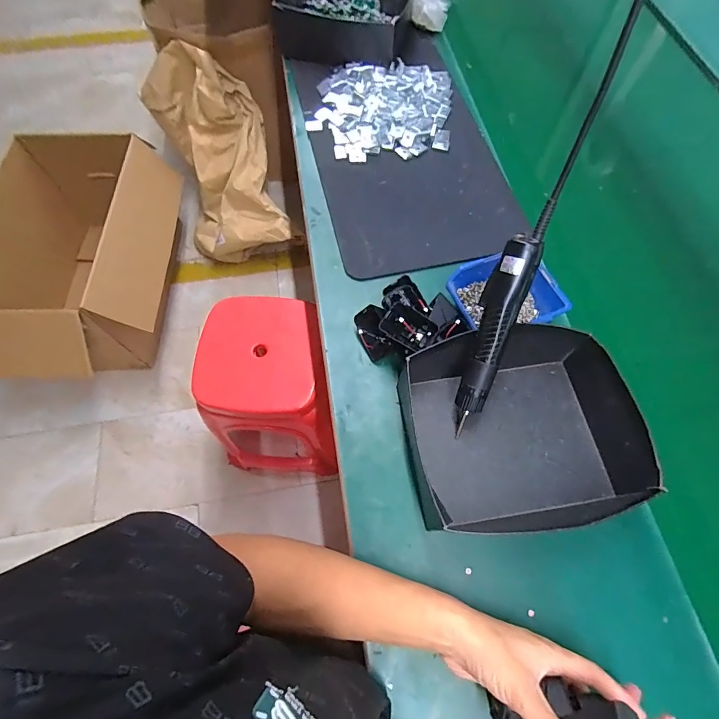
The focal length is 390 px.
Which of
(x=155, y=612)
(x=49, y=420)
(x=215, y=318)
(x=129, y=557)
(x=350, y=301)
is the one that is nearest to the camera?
(x=155, y=612)

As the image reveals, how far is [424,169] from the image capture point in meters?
0.674

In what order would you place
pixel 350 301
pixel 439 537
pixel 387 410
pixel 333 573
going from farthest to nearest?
pixel 350 301
pixel 387 410
pixel 439 537
pixel 333 573

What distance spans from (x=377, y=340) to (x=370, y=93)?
18.90 inches

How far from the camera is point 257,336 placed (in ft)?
2.924

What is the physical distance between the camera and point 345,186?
66.2cm

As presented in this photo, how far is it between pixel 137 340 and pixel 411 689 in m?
1.199

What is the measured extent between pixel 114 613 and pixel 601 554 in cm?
47.2

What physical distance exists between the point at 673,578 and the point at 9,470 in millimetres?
1553

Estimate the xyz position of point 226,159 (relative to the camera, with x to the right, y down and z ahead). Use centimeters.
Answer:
(-45.6, -68.6, 134.9)

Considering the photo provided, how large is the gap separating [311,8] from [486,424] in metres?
0.905

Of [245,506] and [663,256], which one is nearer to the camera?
[663,256]

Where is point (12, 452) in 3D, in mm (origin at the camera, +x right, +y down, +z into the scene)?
(-1034, 278, 1173)

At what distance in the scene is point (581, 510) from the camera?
44.8 cm

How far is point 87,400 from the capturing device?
131.4 centimetres

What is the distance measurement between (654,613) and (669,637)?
22mm

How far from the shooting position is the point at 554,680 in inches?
13.94

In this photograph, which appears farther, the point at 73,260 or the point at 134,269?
the point at 73,260

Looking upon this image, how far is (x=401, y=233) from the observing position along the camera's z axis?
62.2 centimetres

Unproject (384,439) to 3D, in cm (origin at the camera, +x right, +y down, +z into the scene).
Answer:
(3.1, 10.0, 48.9)

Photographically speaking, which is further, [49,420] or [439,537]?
[49,420]

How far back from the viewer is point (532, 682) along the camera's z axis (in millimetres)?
318

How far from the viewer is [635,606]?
0.421 metres
